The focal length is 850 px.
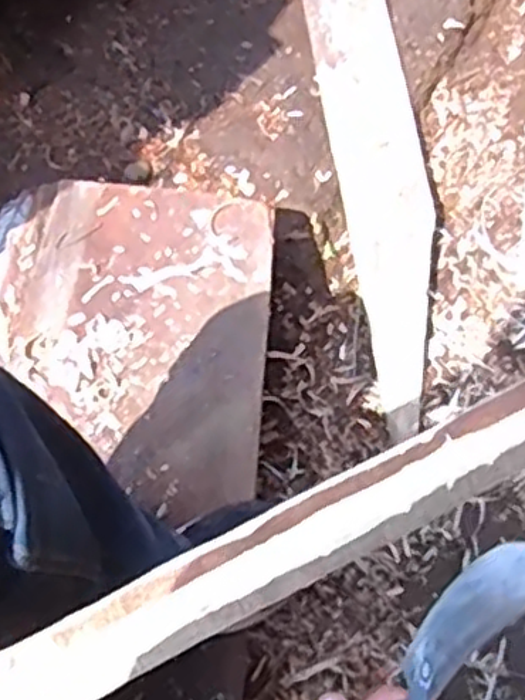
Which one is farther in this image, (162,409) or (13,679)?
(162,409)

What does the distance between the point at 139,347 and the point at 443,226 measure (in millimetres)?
485

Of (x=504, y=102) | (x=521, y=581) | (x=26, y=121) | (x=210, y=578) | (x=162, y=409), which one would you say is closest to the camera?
(x=521, y=581)

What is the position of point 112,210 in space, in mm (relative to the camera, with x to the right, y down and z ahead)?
(-162, -151, 918)

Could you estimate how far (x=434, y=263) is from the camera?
109.4 centimetres

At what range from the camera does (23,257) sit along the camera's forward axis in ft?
2.969

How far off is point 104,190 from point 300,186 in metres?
0.259

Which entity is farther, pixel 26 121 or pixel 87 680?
pixel 26 121

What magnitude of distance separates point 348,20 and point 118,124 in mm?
334

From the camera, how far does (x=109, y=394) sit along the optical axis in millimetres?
847

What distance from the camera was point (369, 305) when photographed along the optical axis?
3.536 ft

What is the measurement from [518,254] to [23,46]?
2.303 feet

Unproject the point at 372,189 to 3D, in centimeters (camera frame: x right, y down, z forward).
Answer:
(14.2, -20.8, 108.6)

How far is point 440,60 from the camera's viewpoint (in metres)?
1.157

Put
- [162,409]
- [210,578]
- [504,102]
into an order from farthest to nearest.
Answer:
[504,102]
[162,409]
[210,578]

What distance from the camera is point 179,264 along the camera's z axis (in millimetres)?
899

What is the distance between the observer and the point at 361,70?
110.3 cm

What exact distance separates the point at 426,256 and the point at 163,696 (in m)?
0.609

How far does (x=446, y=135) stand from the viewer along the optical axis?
116.1 centimetres

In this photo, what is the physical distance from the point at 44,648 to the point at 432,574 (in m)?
0.722

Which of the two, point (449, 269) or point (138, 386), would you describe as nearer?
point (138, 386)

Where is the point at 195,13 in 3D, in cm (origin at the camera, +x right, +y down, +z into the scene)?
(-9.2, -46.1, 114.6)

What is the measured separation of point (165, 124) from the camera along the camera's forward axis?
3.561 ft
